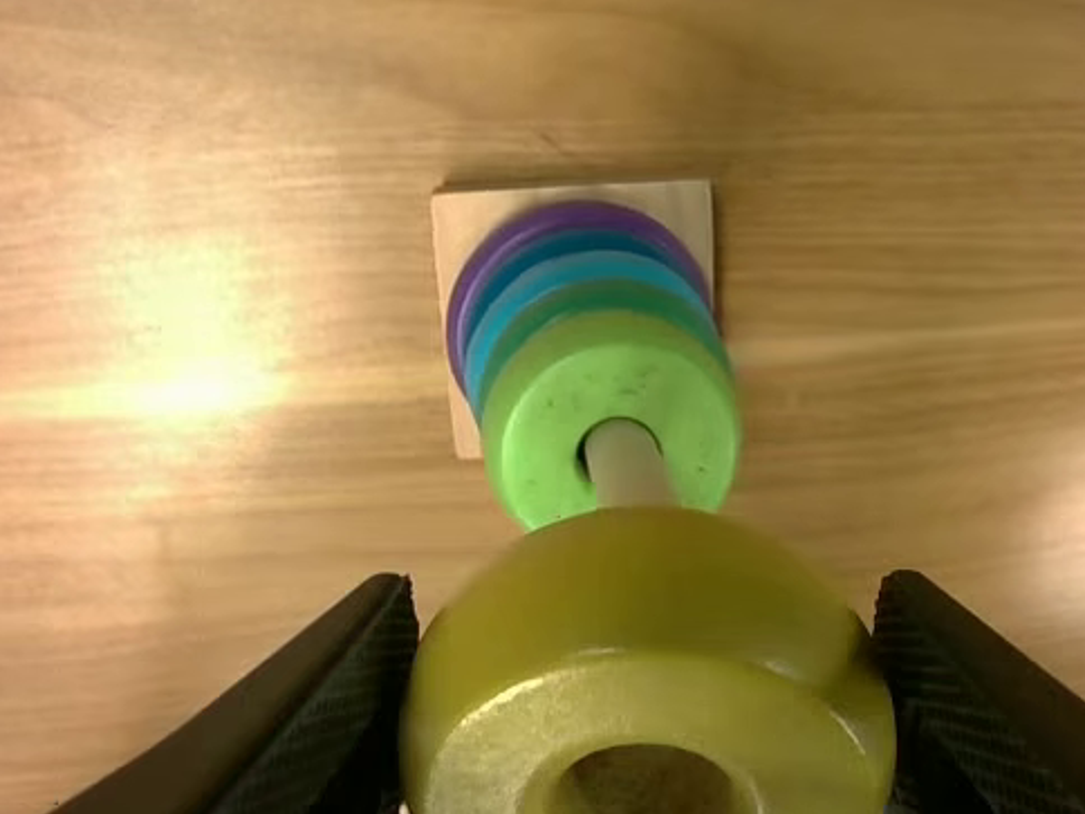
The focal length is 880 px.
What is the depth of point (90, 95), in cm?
24.9
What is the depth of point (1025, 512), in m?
0.34
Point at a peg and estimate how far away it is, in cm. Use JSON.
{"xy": [626, 467], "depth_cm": 15.7}
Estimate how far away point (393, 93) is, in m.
0.26
